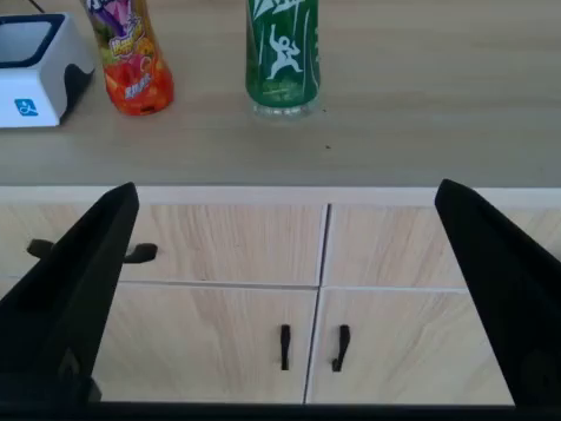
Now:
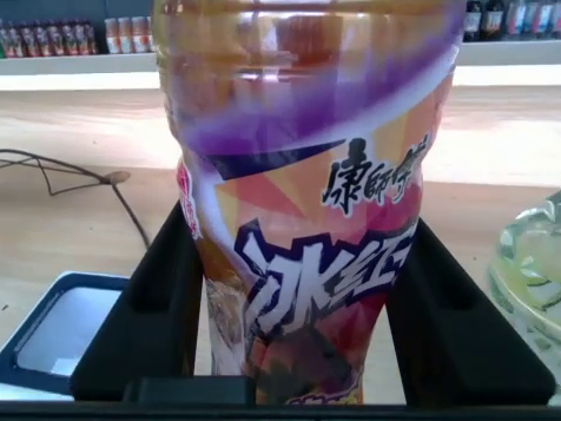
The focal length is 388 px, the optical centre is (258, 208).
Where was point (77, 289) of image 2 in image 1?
[5, 24]
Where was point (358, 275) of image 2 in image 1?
out of view
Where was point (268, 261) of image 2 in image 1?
out of view
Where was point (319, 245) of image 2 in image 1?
out of view
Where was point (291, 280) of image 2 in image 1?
out of view
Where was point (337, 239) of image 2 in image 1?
out of view
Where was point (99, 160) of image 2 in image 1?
out of view
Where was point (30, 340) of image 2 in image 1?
out of view
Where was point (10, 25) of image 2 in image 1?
out of view
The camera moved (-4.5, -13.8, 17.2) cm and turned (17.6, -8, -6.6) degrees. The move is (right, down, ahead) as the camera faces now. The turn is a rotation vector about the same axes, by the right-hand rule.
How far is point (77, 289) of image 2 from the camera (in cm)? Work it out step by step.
Match in image 1: (5, 24)
Lens distortion: small
With the camera's turn undone = (5, 24) rotated by (-17.6, 8, 6.6) degrees = (108, 142)
Parallax in y = 142 - 289 = -147 px
Pixels from centre = 142 - 208 = -66 px
Depth = (focal length * move down - pixels from centre * move ahead) / parallax = (388 * (-13.8) - (-66) * 17.2) / (-147) = (-5354.4 - (-1135.2)) / (-147) = -4219.2 / (-147) = 28.7 cm
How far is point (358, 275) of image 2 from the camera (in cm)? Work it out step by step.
Match in image 1: out of view, so can't triangulate
Estimated depth ~ 8.5 cm
